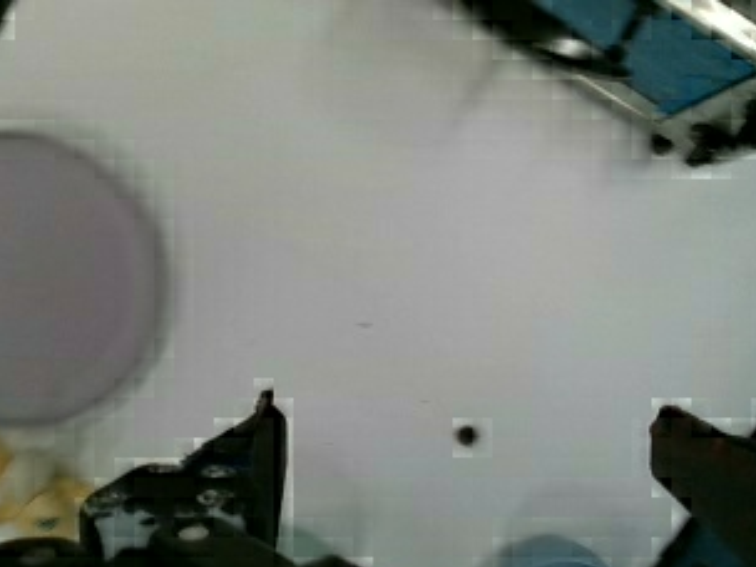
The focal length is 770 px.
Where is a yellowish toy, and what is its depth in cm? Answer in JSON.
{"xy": [41, 493], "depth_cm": 52.3}
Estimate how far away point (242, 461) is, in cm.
12.7
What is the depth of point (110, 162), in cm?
52.6
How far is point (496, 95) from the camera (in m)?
0.544
